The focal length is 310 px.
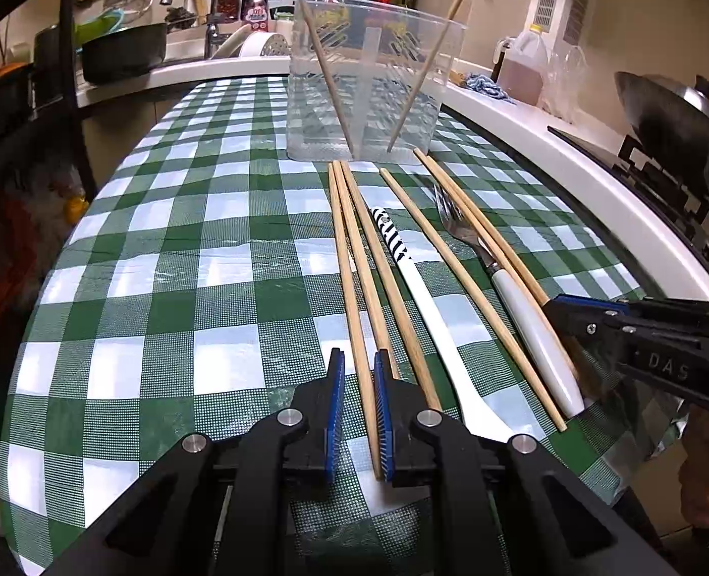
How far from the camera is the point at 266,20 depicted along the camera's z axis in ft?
2.503

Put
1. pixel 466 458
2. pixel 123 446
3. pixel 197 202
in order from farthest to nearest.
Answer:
pixel 197 202 → pixel 123 446 → pixel 466 458

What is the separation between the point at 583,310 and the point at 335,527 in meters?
0.154

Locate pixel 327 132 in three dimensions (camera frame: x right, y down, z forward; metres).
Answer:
(-0.024, -0.138, 0.251)

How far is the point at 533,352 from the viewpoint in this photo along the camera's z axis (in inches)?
5.60

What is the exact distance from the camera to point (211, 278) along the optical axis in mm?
154

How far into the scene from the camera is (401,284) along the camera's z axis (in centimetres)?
16.9

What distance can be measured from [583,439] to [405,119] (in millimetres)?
286

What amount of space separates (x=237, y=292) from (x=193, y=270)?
3.3cm

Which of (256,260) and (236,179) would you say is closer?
(256,260)

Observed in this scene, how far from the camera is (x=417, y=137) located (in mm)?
276

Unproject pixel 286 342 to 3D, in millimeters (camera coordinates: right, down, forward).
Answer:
(-30, 24, 136)

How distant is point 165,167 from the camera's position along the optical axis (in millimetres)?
234

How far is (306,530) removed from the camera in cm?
8.2

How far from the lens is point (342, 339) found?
141mm

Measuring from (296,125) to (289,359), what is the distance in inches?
8.16

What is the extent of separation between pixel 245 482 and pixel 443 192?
24.3 cm

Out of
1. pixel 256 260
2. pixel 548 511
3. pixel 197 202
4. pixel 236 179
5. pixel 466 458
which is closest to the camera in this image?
pixel 548 511

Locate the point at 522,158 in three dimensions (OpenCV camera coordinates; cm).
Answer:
(23.0, -17.7, 35.6)

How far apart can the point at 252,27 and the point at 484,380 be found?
1220 millimetres

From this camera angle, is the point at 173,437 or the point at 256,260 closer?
the point at 173,437

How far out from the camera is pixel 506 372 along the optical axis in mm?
138

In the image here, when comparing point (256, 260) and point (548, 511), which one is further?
point (256, 260)
